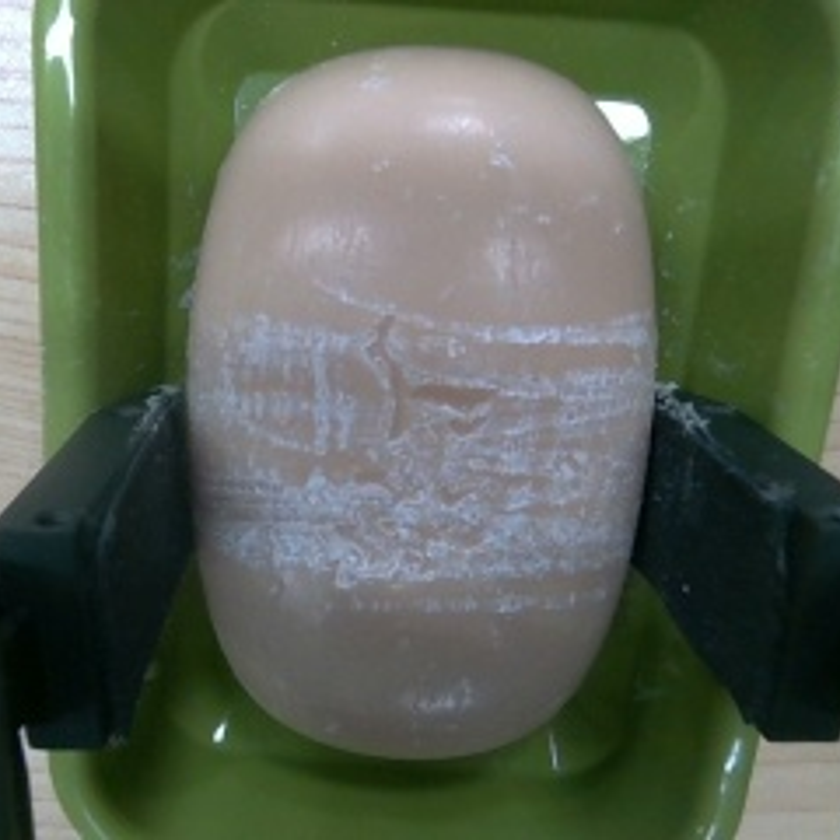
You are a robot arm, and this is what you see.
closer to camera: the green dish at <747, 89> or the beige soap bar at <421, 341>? the beige soap bar
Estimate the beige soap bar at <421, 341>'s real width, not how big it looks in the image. 4.8 cm
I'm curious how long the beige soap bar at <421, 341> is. 7.4 cm
